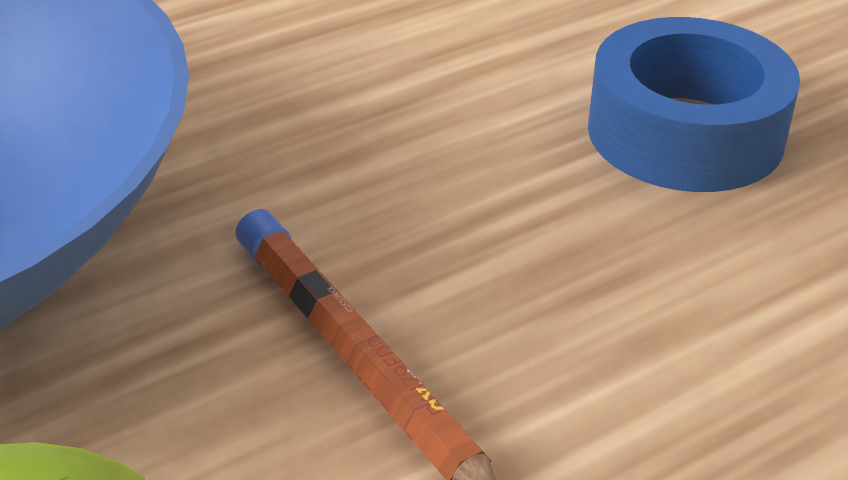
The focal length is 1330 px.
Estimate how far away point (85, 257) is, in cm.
24.4
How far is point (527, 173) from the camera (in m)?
0.315
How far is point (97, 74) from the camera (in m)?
0.304
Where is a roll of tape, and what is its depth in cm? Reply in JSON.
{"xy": [689, 131], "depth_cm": 30.1}
